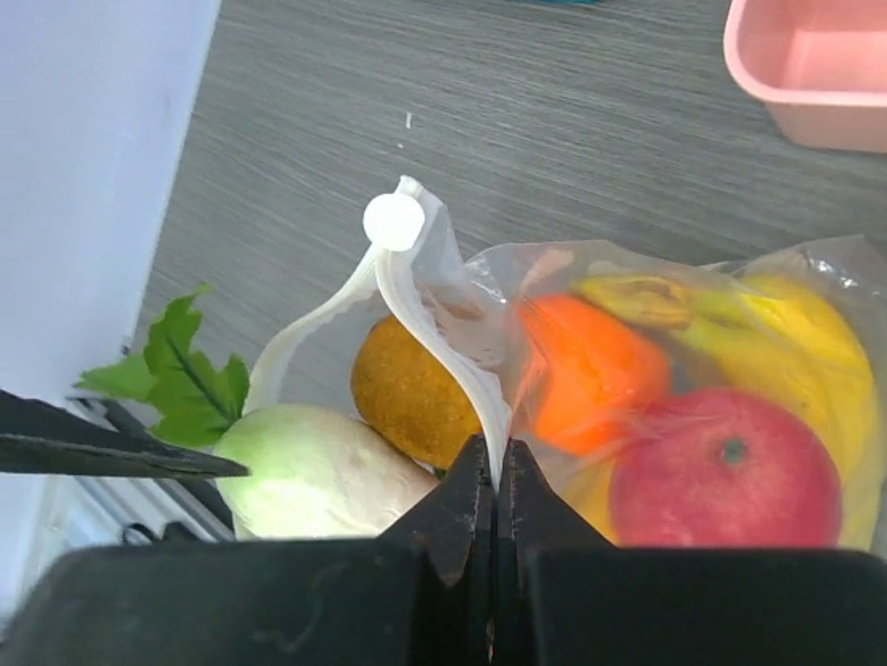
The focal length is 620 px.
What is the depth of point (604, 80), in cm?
35.3
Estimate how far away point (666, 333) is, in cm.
24.7
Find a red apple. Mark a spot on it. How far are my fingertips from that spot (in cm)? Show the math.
Where the fingertips would meet: pixel (499, 456), depth ~ 14.9 cm
Red apple: pixel (719, 468), depth ~ 21.9 cm
Ahead = object depth - fingertip depth = 21.9 - 14.9 = 7.0 cm
Right of the fingertips ~ 7.6 cm
Down from the fingertips ~ 1.3 cm
Distance = sqrt(ahead**2 + right**2 + down**2) = sqrt(7.0**2 + 7.6**2 + 1.3**2) = 10.4 cm
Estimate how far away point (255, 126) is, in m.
0.50
